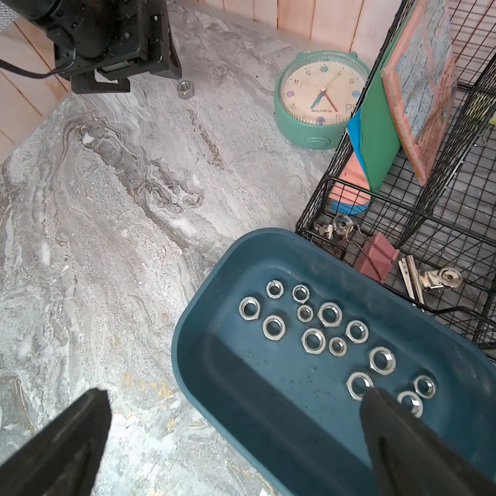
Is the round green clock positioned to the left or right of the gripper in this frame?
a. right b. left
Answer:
a
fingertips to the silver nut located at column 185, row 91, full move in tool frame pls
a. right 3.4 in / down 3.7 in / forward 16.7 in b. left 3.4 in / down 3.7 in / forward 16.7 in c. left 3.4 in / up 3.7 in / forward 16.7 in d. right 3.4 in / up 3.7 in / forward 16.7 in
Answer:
c
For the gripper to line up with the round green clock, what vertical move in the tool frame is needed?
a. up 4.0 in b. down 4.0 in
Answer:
a
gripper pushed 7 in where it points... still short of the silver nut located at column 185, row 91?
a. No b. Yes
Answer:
b
